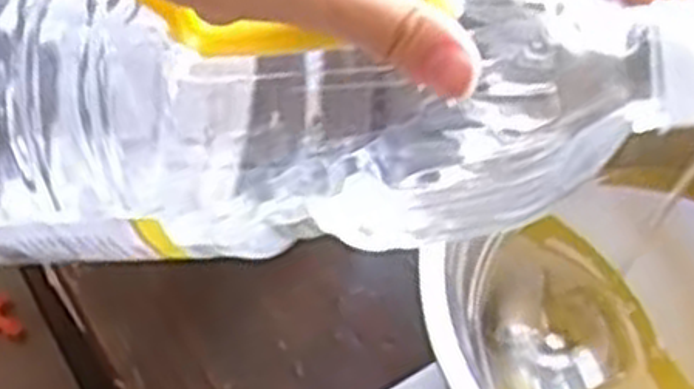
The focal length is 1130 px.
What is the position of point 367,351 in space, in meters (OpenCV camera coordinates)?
(0.010, 0.075, 0.552)

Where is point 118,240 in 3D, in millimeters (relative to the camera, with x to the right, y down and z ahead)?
(-74, 15, 371)

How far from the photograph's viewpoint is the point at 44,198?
0.414 m

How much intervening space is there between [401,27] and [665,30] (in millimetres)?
84

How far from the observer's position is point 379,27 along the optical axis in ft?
1.003

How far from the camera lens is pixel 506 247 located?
0.508 meters

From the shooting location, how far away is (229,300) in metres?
0.566

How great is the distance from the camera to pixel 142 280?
22.28 inches

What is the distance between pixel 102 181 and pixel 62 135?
2.3cm

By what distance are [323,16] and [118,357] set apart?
29.0cm

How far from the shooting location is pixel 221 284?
0.570 metres

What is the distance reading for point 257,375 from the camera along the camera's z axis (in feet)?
1.790

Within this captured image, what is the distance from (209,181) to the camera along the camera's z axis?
41.0 centimetres

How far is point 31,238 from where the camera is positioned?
0.376 meters

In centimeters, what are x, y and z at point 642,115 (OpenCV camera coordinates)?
(9.1, -2.5, 34.7)

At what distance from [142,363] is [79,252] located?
176mm
